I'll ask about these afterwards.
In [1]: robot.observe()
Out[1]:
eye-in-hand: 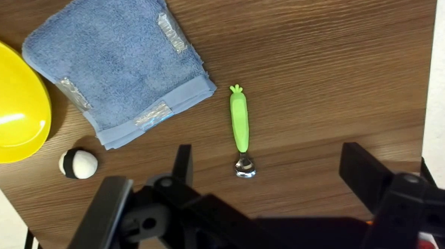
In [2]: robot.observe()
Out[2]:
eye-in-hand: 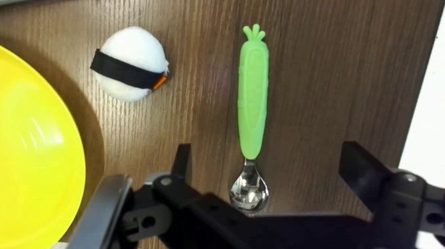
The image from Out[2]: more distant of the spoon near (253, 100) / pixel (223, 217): The spoon near (253, 100).
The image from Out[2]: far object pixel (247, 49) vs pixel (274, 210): Pixel (274, 210).
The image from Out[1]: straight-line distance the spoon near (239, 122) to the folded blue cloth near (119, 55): 16cm.
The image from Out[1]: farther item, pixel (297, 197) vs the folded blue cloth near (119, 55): Pixel (297, 197).
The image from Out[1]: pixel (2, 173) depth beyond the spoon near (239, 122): 6cm.
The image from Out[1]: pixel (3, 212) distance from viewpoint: 141cm.
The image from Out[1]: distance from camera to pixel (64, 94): 35cm.
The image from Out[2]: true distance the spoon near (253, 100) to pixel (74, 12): 14cm.
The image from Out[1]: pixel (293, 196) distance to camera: 42cm.
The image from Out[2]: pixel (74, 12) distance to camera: 19cm.
